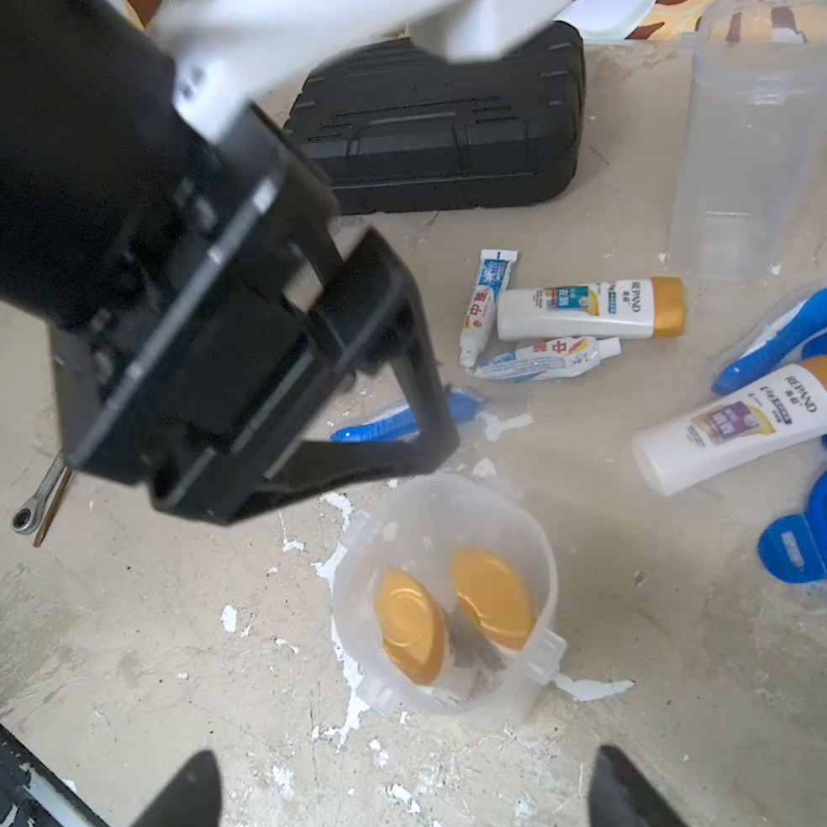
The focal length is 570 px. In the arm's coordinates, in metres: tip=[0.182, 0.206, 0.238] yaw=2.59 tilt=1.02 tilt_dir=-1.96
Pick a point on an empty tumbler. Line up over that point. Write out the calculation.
Empty tumbler: at (759, 123)
Where the gripper would land: (521, 807)
Offset right in the picture: about 0.157 m
Offset up in the picture: about 0.275 m
Picture right, in the arm's axes = (cos(yaw), sin(yaw)) = (cos(2.59), sin(2.59)) = (-0.852, 0.524)
Picture up, in the arm's axes = (-sin(yaw), cos(yaw)) = (-0.524, -0.852)
Move = offset right * picture right + offset up * picture up = 0.157 * (-0.852, 0.524) + 0.275 * (-0.524, -0.852) = (-0.278, -0.152) m
New position = tip + move = (0.182, 0.206) + (-0.278, -0.152) = (-0.096, 0.054) m
Length of the move = sqrt((-0.278)^2 + (-0.152)^2) = 0.317 m
Already lined up (within 0.02 m)? 0.317 >= 0.02, so no
